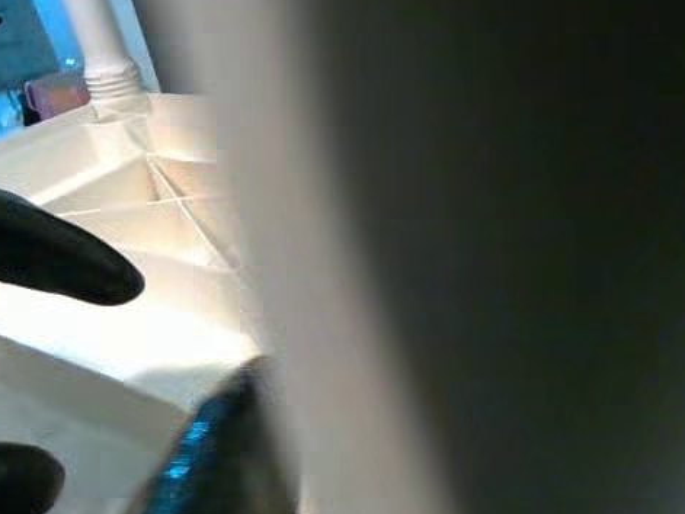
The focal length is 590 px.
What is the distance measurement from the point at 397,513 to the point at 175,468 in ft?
0.088

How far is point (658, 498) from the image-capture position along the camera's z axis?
6.2cm

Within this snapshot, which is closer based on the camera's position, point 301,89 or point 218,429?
point 301,89

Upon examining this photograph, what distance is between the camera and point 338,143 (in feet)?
0.141

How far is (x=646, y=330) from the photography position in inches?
2.05

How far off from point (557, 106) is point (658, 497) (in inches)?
1.85

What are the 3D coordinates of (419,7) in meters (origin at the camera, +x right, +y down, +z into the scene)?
(0.005, -0.015, 0.037)

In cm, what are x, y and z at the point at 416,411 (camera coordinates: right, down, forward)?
(0.7, 1.5, 5.5)

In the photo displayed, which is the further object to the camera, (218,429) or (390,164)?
(218,429)

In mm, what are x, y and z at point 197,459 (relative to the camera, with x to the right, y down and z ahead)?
(-17, 24, 70)

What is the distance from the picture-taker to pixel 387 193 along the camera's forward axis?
0.143 feet

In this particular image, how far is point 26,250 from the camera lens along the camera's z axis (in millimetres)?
156

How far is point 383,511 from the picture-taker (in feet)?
0.200

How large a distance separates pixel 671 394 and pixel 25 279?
0.153 m

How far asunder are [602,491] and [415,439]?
0.87 inches

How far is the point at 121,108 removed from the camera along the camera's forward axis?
1.541ft

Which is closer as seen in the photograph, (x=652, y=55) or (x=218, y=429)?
(x=652, y=55)

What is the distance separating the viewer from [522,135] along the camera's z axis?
0.042 meters

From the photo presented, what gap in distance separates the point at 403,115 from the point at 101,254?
139 mm

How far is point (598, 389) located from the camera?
0.056m
